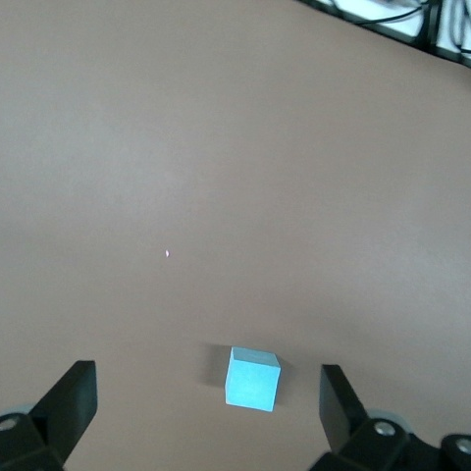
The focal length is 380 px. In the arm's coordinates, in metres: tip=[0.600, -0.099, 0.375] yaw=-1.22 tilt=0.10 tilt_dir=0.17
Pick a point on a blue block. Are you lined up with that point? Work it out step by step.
Blue block: at (252, 378)
Going straight down, the gripper lands at: (221, 286)
Gap right in the image ≈ 0.038 m
Gap up in the image ≈ -0.113 m
Image right, in the arm's axes = (cos(yaw), sin(yaw)) = (cos(-1.22), sin(-1.22)) = (0.344, -0.939)
Image up, in the arm's axes = (-sin(yaw), cos(yaw)) = (0.939, 0.344)
Move = gap right × image right + gap up × image up = 0.038 × (0.344, -0.939) + (-0.113) × (0.939, 0.344) = (-0.093, -0.075) m
New position = tip + move = (0.600, -0.099) + (-0.093, -0.075) = (0.507, -0.174) m
Length of the move = √((-0.093)² + (-0.075)²) = 0.119 m
Lined up (within 0.02 m)? 0.119 ≥ 0.02, so no
